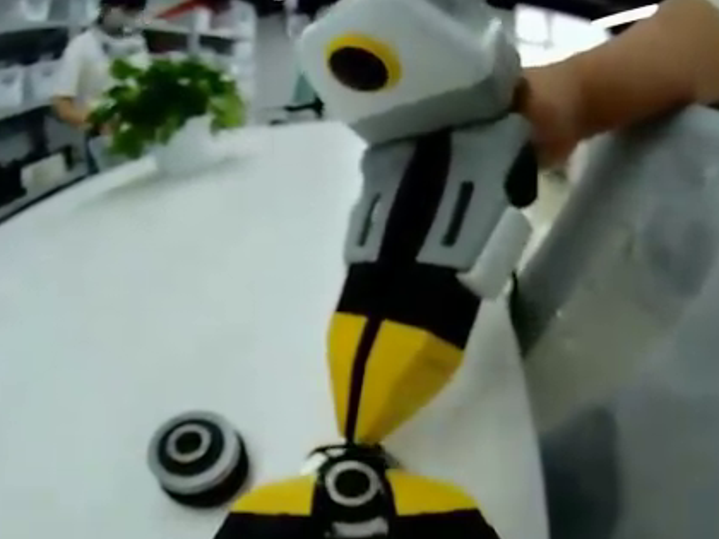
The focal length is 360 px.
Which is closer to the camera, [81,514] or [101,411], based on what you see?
[81,514]

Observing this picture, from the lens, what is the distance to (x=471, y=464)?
140 millimetres

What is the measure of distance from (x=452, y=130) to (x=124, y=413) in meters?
0.21

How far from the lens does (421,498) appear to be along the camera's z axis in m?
0.08

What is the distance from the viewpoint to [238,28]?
3.48 metres

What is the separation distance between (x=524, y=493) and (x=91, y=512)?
0.20 meters

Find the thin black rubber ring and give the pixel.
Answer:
(343, 449)

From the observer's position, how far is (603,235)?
20.1 cm

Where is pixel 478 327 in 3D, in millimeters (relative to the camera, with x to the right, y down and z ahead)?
(79, 37, 230)

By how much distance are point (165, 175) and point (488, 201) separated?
31.89 inches

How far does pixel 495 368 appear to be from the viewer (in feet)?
0.64

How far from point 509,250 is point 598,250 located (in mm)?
141

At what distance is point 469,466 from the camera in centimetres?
13.9

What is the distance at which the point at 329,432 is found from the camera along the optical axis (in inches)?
6.23

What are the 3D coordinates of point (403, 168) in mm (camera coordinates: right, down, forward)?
(18, -42, 145)

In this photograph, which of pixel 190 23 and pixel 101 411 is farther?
pixel 190 23

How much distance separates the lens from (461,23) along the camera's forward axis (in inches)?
3.77

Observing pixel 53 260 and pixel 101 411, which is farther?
pixel 53 260
